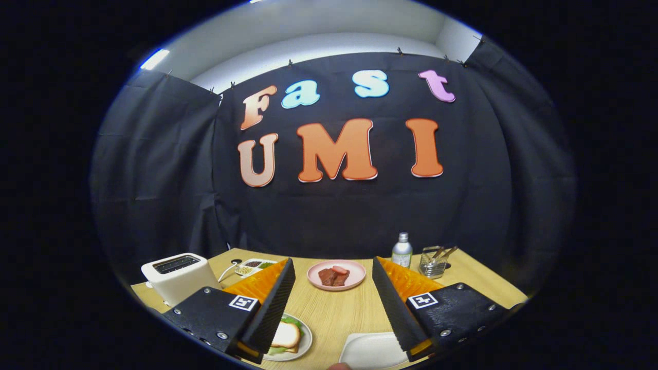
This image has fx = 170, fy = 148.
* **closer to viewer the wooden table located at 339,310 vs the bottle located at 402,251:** wooden table
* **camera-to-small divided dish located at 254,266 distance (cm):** 58
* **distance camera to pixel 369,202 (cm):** 75
